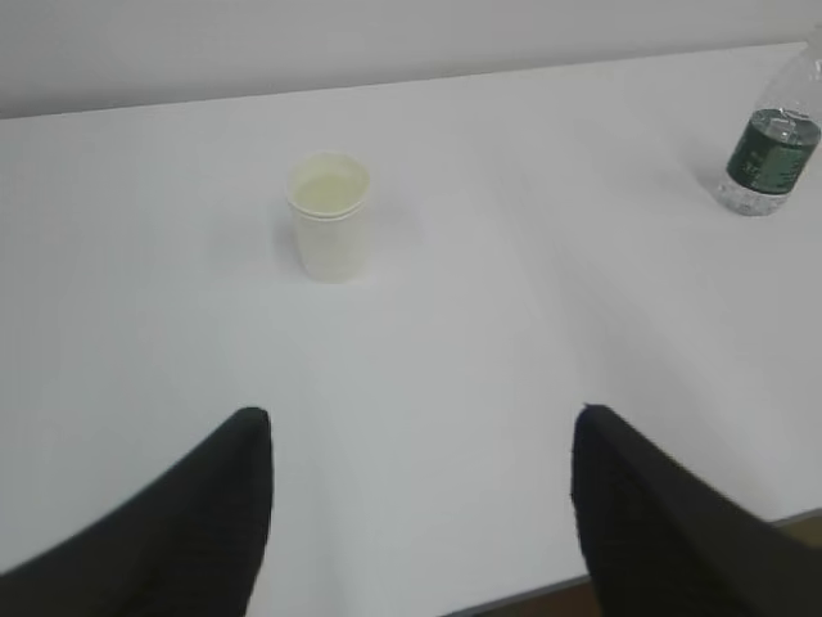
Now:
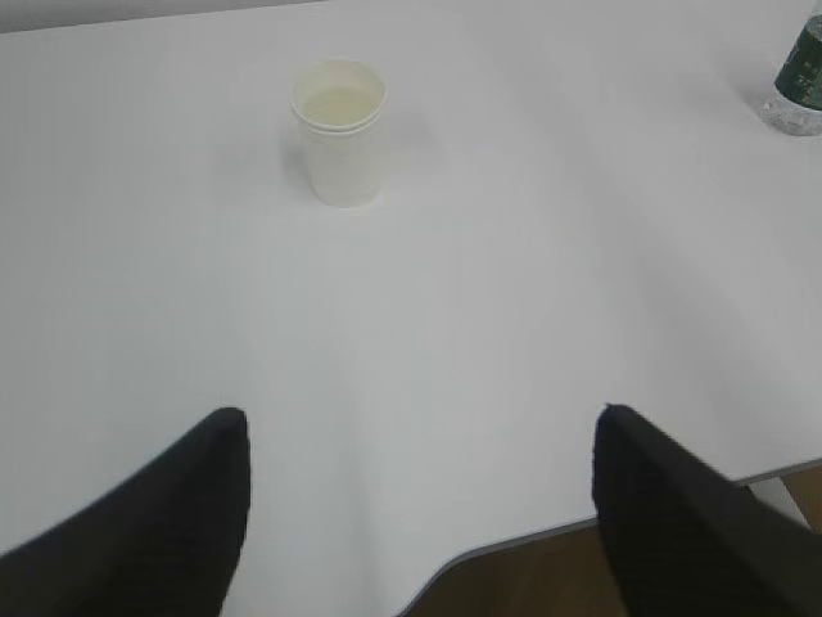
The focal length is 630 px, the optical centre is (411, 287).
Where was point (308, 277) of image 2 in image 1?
[298, 349]
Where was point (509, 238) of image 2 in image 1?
[485, 312]
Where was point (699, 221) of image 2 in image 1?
[660, 296]
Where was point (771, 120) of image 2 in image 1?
[724, 201]
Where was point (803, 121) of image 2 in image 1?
[754, 203]
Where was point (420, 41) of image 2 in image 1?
[404, 129]
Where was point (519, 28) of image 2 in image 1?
[494, 117]
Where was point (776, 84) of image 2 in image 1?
[727, 170]
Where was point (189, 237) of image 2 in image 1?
[186, 312]
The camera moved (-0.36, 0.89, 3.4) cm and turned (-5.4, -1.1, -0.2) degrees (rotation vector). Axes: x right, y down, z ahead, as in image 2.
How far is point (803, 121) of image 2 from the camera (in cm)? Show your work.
Same point in image 1: (754, 203)
Lens distortion: small
With the camera's turn undone = (754, 203) rotated by (5.4, 1.1, 0.2) degrees = (776, 142)
Shift in x = 776 - 803 = -27 px
Pixels from centre = 776 - 411 = 365 px
Depth = (focal length * move right - pixels from centre * move ahead) / shift = (630 * (-0.36) - 365 * 3.4) / (-27) = (-226.8 - 1241) / (-27) = -1467.8 / (-27) = 54.4 cm
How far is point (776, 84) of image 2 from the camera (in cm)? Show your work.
Same point in image 1: (727, 170)
Lens distortion: small
With the camera's turn undone = (727, 170) rotated by (5.4, 1.1, 0.2) degrees = (750, 107)
Shift in x = 750 - 776 = -26 px
Pixels from centre = 750 - 411 = 339 px
Depth = (focal length * move right - pixels from centre * move ahead) / shift = (630 * (-0.36) - 339 * 3.4) / (-26) = (-226.8 - 1152.6) / (-26) = -1379.4 / (-26) = 53.1 cm
